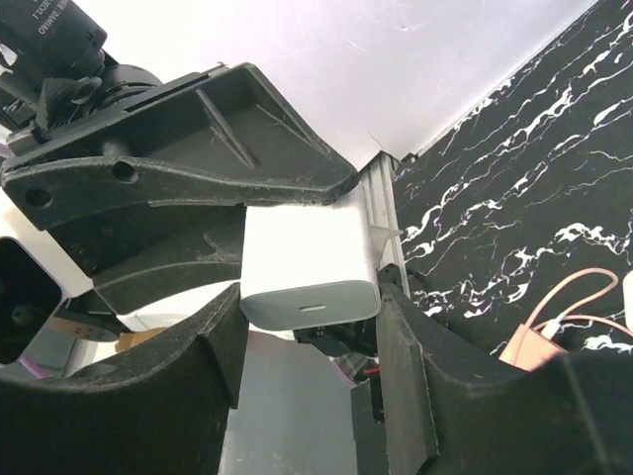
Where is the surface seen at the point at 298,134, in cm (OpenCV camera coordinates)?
(-0.6, -3.7, 15.4)

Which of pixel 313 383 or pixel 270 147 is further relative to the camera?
pixel 313 383

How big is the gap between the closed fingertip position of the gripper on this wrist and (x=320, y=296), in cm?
2.5

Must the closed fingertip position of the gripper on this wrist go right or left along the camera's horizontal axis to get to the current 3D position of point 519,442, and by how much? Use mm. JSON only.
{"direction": "right", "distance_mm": 22}

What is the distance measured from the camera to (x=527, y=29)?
0.545 m

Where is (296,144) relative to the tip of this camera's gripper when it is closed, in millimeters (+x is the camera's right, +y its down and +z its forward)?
(-6, -51, 0)

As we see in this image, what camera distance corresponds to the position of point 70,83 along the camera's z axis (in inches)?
8.34

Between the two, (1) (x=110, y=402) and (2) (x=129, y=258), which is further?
(2) (x=129, y=258)

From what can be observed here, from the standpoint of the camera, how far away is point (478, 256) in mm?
473

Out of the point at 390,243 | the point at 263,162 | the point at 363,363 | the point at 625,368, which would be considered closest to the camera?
the point at 625,368

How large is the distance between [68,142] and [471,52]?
0.567 m

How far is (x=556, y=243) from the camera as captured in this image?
0.399 metres

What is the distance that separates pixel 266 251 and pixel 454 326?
1.254 ft

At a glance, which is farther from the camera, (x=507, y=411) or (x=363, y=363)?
(x=363, y=363)

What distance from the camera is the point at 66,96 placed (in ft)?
0.695

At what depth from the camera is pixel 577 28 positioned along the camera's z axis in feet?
1.567

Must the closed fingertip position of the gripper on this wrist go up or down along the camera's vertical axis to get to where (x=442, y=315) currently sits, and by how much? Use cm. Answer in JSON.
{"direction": "down", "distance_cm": 7.0}

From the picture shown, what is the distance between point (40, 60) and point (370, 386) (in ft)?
1.545

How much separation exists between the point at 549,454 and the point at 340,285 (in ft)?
0.279

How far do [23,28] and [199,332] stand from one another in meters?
0.183

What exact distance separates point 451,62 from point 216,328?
60.0cm

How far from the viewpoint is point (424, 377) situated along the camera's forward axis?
0.070m

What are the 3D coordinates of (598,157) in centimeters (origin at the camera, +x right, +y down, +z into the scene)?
(27.0, -7.6, 39.5)

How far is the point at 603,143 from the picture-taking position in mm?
396

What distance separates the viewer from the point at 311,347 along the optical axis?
0.689 meters

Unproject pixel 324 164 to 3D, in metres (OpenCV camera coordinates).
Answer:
(0.003, -0.023, 0.138)

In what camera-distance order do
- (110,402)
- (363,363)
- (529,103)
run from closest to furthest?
(110,402) → (529,103) → (363,363)
